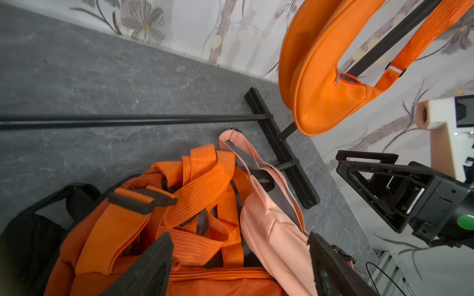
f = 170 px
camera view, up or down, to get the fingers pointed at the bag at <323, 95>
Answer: Up
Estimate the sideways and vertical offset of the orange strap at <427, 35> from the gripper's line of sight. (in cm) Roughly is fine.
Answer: 24 cm to the right; 11 cm up
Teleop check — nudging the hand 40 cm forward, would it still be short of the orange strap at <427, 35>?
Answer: No
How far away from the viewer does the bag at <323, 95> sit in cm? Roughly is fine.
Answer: About 24 cm
